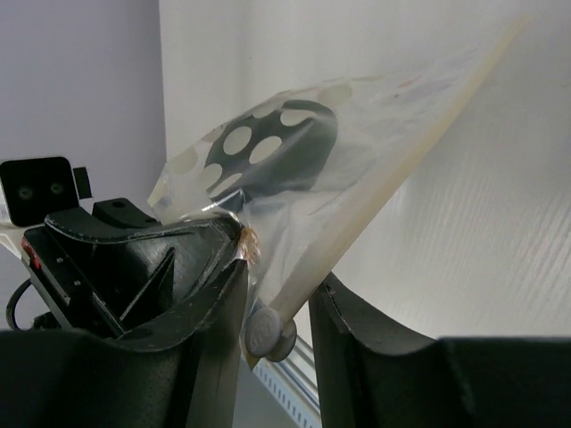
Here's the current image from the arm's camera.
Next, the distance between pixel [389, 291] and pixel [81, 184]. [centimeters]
25.2 cm

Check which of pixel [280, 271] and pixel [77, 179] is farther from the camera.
pixel [77, 179]

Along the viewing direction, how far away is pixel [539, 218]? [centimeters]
20.0 cm

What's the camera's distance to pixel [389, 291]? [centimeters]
29.7 cm

